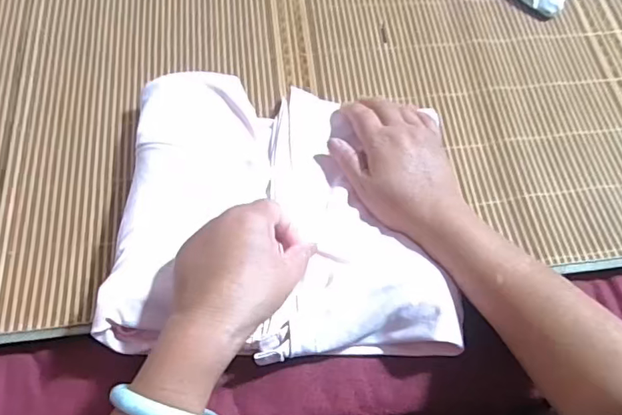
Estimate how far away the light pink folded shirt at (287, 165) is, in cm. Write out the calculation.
Endpoints: (95, 301), (461, 301)
Real size: about 32.0 cm
Apparent size = 461 - 95 = 366 px
Focal length: about 530 px
Depth = focal length * real size / apparent size = 530 * 32.0 / 366 = 46.3 cm
